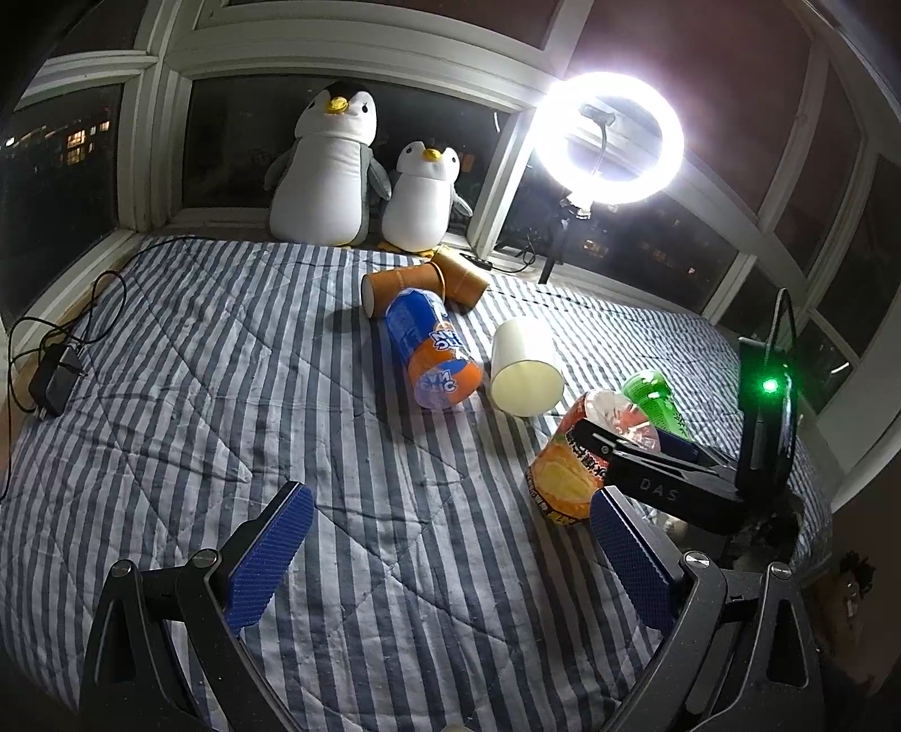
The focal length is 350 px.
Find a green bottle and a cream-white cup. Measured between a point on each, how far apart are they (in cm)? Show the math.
Green bottle: at (649, 389), depth ≈ 37.2 cm
Cream-white cup: at (527, 379), depth ≈ 32.1 cm
Difference in the image plane ≈ 16.7 cm
Depth difference = 37.2 - 32.1 = 5.1 cm
Distance = √(difference in the image plane² + depth difference²) = √(16.7² + 5.1²) = 17.5 cm
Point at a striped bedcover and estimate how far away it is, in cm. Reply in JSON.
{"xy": [429, 603], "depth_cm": 19.4}
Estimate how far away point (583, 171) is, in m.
0.501
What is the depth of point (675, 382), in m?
0.523
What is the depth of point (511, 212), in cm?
63.9
